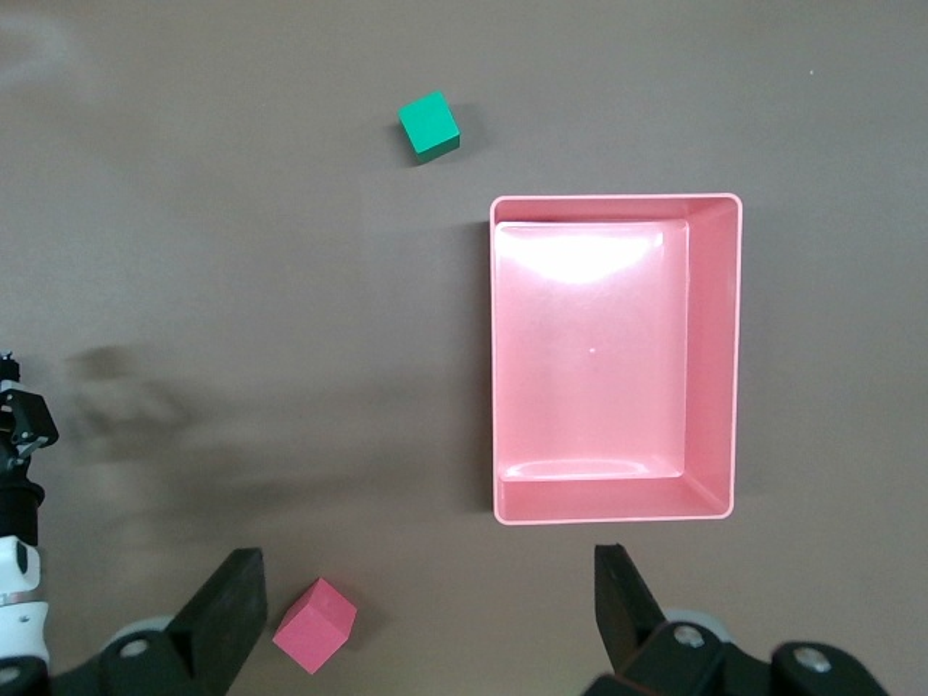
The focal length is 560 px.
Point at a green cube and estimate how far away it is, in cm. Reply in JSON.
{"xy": [427, 119], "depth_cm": 57.0}
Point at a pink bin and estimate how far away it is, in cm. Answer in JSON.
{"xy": [616, 289], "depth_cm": 63.7}
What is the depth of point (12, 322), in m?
0.64
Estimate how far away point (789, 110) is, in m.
0.62
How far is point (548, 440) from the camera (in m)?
0.66
